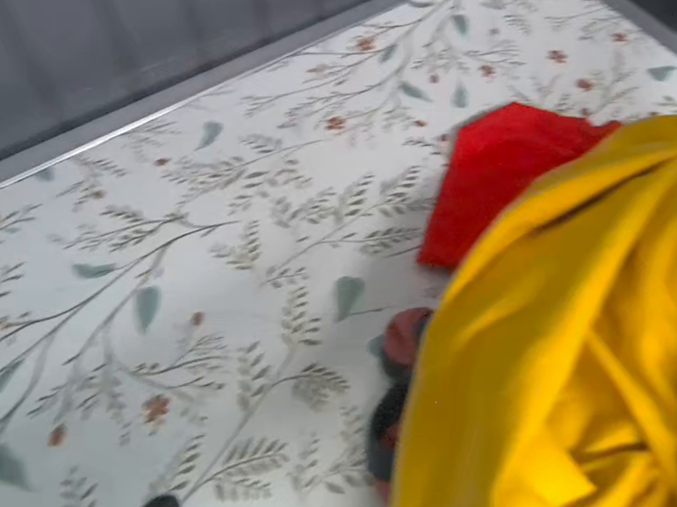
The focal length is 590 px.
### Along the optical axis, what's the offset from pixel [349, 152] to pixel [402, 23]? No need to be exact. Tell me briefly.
Pixel [402, 23] sits 75 mm further back.

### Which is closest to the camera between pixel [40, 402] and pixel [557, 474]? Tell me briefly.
That's pixel [557, 474].

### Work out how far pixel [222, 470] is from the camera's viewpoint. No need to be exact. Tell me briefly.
Approximately 347 mm.

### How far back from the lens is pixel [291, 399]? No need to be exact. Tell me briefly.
It's roughly 362 mm from the lens.

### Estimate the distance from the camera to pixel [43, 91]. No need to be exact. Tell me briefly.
474 mm, roughly.

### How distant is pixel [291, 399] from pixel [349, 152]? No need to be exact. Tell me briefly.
~178 mm

